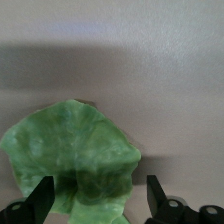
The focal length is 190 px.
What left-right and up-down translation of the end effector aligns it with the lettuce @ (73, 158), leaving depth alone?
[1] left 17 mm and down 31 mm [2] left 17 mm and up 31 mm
2
